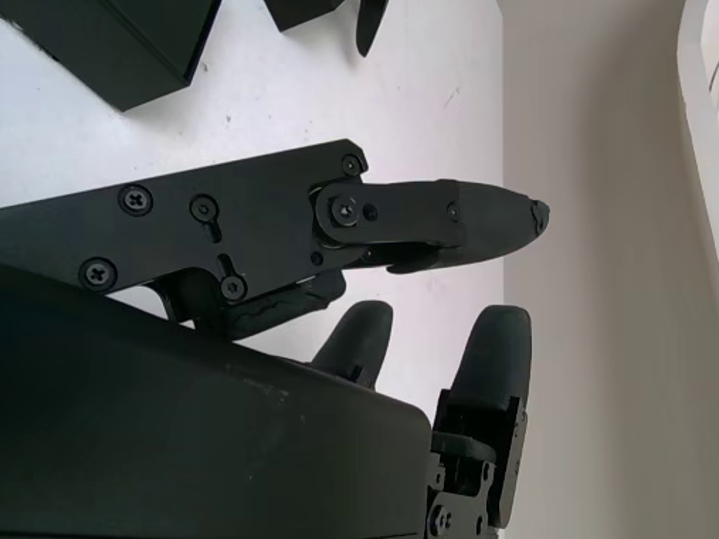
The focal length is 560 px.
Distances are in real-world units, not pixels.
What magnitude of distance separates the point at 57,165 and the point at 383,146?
267 millimetres

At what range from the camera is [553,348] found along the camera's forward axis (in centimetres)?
64.5

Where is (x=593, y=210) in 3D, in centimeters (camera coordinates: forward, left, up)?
(69.9, -30.1, 7.6)

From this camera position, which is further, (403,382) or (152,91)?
(403,382)

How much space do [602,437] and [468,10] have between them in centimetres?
53.4

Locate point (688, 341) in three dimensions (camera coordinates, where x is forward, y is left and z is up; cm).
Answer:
(59.0, -36.2, -7.9)

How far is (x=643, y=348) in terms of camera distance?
60.7 centimetres

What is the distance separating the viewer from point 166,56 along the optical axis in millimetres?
196

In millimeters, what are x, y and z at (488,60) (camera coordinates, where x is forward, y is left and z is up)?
(746, -175, 284)

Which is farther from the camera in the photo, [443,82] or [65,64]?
[443,82]

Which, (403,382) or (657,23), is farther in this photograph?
(657,23)

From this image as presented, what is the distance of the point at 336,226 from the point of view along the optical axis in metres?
0.091

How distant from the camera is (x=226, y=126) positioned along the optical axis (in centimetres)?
27.7

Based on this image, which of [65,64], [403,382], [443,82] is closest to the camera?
[65,64]

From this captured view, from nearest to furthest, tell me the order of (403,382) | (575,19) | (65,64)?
(65,64) → (403,382) → (575,19)

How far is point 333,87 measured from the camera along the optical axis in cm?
37.5

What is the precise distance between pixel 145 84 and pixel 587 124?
69.1 cm

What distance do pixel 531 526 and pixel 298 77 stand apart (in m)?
0.507

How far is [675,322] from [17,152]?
632 millimetres

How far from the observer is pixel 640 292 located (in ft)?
2.080

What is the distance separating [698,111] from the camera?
64.7 cm

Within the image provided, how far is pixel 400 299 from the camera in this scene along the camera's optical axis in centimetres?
41.4

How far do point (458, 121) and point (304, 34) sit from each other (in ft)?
0.933
